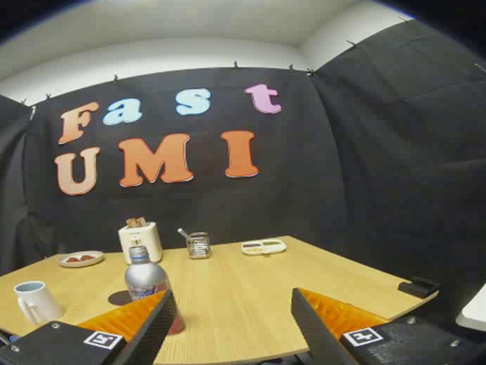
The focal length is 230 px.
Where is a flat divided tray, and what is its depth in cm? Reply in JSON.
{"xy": [264, 247], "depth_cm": 79.7}
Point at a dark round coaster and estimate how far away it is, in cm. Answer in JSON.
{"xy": [118, 297], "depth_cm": 47.1}
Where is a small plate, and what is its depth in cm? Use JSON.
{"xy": [81, 258], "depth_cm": 78.8}
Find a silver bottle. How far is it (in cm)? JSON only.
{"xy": [145, 279], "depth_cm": 28.8}
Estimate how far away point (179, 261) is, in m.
0.800
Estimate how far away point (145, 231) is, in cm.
72.8
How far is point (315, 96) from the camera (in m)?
1.056
